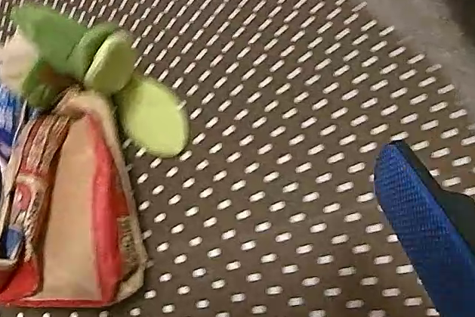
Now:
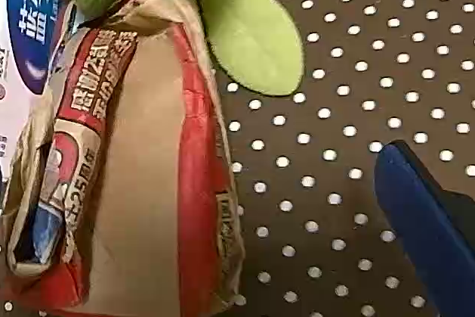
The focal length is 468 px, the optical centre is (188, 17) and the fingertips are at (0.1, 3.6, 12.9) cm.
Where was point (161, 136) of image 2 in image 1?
[83, 182]
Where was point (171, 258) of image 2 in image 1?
[91, 258]
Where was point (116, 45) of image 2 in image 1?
[55, 126]
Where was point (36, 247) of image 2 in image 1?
[7, 250]
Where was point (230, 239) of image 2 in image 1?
[131, 246]
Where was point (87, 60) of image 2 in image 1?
[35, 137]
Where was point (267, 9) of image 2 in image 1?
[158, 97]
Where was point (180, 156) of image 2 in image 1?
[94, 193]
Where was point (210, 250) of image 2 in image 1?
[116, 253]
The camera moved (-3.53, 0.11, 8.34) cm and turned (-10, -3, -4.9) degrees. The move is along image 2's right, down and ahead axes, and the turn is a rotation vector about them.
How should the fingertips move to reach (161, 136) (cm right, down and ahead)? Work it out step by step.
Same point in image 1: (83, 182)
Lens distortion: too large to triangulate
Depth ≈ 13.2 cm
Right of the camera = (x - centre x) · depth / focal length = (161 - 188) · 13.2 / 468 = -0.8 cm
Down from the camera = (y - centre y) · depth / focal length = (136 - 17) · 13.2 / 468 = 3.4 cm
From the fingertips = (right, down, depth) - fingertips = (-0.8, 3.4, 13.2) - (0.1, 3.6, 12.9) = (-0.9, -0.2, 0.3) cm
Between the fingers? yes
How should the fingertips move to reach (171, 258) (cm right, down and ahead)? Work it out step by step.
Same point in image 1: (91, 258)
Lens distortion: too large to triangulate
Depth ≈ 11.8 cm
Right of the camera ≈ -0.5 cm
Down from the camera ≈ 6.7 cm
From the fingertips = (right, down, depth) - fingertips = (-0.5, 6.7, 11.8) - (0.1, 3.6, 12.9) = (-0.6, 3.1, -1.1) cm
Between the fingers? no
